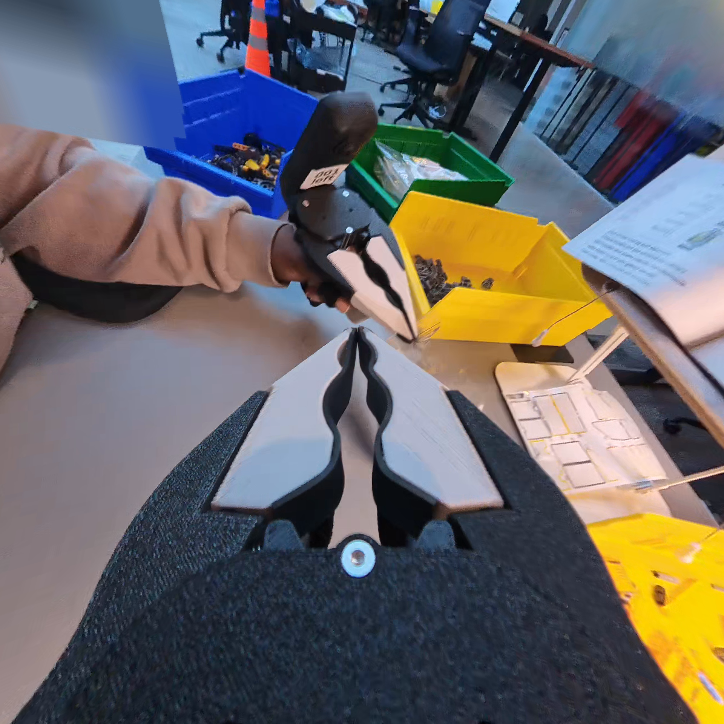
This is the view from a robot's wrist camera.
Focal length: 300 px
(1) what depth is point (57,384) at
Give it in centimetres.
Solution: Estimated at 26.5 cm.
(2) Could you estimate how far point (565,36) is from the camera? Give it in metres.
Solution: It's roughly 4.277 m from the lens.
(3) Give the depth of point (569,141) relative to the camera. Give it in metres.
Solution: About 4.382 m.
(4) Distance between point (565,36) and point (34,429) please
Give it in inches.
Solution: Looks like 271.4 in.
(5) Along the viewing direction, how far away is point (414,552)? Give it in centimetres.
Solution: It's roughly 5.2 cm from the lens.
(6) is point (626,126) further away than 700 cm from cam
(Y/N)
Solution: N.
